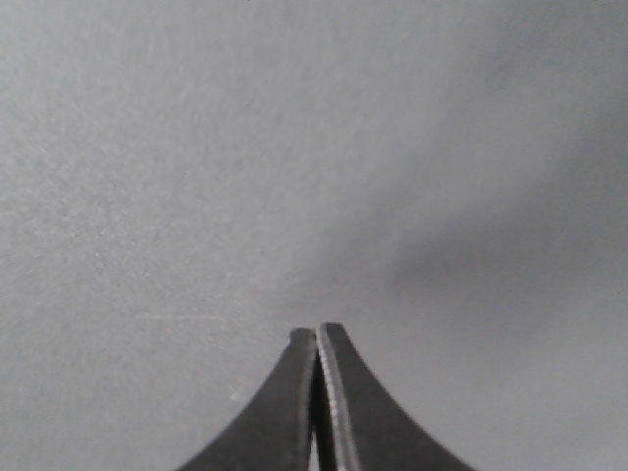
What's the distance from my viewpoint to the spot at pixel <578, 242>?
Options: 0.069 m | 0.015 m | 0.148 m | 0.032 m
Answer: 0.148 m
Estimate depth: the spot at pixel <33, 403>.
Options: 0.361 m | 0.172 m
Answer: 0.172 m
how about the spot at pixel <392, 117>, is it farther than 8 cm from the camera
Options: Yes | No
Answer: Yes
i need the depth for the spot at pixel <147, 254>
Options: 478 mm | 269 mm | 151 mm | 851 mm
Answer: 151 mm
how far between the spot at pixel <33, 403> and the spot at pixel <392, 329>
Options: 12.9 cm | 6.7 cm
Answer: 12.9 cm
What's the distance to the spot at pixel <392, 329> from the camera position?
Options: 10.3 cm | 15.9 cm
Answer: 15.9 cm
